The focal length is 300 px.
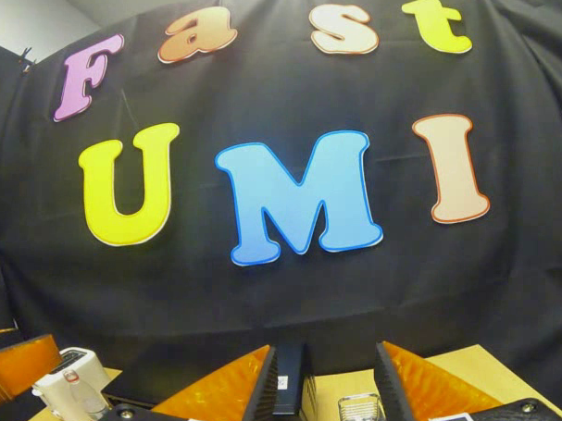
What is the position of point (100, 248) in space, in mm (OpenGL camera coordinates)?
(-473, -102, -663)

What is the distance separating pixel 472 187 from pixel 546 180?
9.67 inches

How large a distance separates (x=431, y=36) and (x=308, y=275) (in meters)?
0.84

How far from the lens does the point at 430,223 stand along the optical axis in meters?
0.62

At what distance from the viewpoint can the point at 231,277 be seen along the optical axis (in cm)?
64.0

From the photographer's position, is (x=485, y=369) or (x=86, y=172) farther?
(x=86, y=172)

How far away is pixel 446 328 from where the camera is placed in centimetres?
58.3

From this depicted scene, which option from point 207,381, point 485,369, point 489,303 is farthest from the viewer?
point 489,303

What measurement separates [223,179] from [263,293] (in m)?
0.30

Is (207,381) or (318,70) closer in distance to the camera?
(207,381)

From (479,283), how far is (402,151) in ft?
1.36

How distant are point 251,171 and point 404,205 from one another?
0.35 m

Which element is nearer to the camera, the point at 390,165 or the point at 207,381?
the point at 207,381

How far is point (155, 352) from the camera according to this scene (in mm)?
511

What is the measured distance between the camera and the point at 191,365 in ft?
1.49

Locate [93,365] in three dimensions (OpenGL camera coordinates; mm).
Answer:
(-484, -416, -525)

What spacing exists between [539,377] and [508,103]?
0.91 meters

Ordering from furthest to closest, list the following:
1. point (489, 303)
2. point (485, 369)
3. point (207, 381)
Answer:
point (489, 303) → point (485, 369) → point (207, 381)

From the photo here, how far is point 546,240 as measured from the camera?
54.0 centimetres

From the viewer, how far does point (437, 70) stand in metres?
0.65

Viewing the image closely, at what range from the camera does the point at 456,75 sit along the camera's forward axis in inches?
25.08

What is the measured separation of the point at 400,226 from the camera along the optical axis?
0.62 meters

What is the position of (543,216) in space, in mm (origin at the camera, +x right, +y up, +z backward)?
(679, -7, -548)
